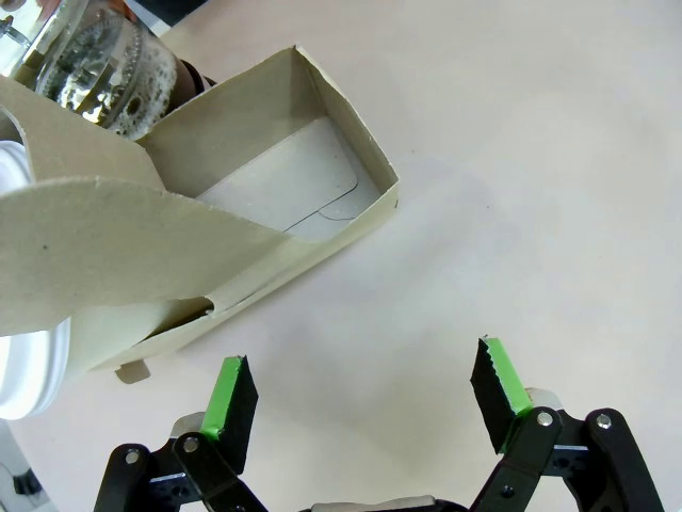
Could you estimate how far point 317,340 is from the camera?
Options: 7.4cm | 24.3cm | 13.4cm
24.3cm
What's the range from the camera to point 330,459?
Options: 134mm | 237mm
237mm
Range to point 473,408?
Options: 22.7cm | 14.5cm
22.7cm
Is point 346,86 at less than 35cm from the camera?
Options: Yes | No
Yes
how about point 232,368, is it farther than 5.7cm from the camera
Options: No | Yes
Yes
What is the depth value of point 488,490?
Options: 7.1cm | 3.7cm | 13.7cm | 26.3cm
7.1cm
